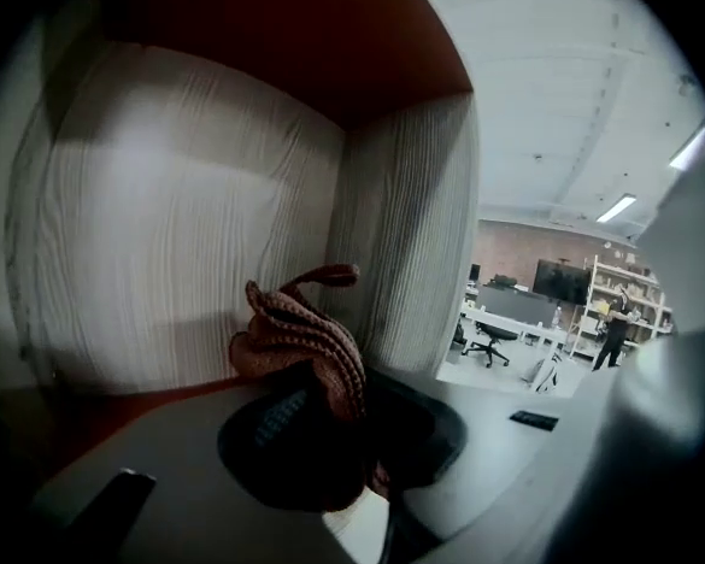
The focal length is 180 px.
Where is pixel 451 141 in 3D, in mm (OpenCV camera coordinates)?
(72, -99, 101)

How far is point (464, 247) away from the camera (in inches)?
4.12

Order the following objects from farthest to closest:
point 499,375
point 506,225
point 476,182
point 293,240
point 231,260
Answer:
point 506,225 → point 499,375 → point 293,240 → point 231,260 → point 476,182

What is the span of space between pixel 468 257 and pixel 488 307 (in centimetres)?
217.6

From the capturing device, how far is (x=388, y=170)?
136 millimetres

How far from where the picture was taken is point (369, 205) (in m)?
0.151

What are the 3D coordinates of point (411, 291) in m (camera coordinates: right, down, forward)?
(0.043, 0.007, 0.129)

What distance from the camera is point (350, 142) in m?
0.164

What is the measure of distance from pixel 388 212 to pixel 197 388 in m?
0.224

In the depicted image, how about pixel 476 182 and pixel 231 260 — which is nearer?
pixel 476 182

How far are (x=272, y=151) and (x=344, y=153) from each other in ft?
0.261

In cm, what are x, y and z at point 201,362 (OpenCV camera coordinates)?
(-12.8, 7.1, 12.2)

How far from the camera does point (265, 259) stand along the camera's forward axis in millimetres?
147

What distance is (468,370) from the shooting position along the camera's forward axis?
6.204 feet

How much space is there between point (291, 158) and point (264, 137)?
0.029m

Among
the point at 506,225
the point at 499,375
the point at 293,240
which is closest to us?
the point at 293,240

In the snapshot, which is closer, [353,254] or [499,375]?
[353,254]

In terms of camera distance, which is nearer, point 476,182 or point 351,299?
point 476,182

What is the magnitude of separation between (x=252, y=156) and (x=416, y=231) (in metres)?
0.142

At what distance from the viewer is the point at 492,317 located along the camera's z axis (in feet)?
5.450

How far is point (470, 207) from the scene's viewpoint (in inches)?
3.93

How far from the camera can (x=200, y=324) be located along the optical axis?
0.385 feet

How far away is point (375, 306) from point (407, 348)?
0.138 ft
